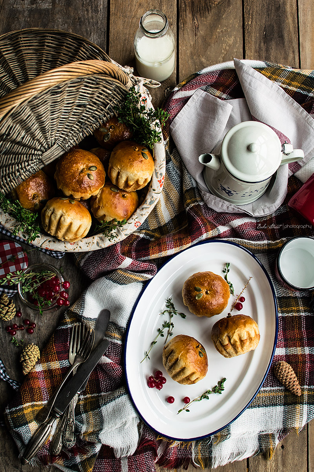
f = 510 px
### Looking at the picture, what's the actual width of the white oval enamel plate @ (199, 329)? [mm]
215 millimetres

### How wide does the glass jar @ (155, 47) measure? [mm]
60 millimetres

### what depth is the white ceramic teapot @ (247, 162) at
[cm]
67 centimetres

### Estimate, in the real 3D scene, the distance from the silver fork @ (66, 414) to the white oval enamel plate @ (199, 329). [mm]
228 millimetres

